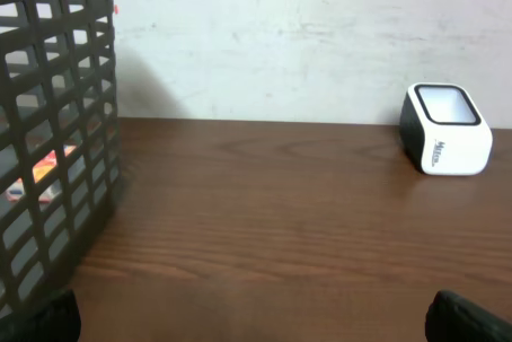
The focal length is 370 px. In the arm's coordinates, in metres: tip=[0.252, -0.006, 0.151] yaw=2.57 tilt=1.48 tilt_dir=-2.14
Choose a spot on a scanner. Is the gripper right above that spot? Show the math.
Scanner: pixel (447, 130)
Spot straight below the gripper: below the picture
Offset right in the picture ≈ 0.246 m
Offset up in the picture ≈ 0.357 m
Picture right, in the arm's axes = (cos(yaw), sin(yaw)) = (cos(2.57), sin(2.57)) = (-0.841, 0.541)
Picture up, in the arm's axes = (-sin(yaw), cos(yaw)) = (-0.541, -0.841)
Move = offset right · picture right + offset up · picture up = 0.246 · (-0.841, 0.541) + 0.357 · (-0.541, -0.841) = (-0.400, -0.167) m
New position = tip + move = (0.252, -0.006) + (-0.400, -0.167) = (-0.148, -0.173) m
Length of the move = √((-0.400)² + (-0.167)²) = 0.433 m
Lined up (within 0.02 m)? 0.433 ≥ 0.02, so no
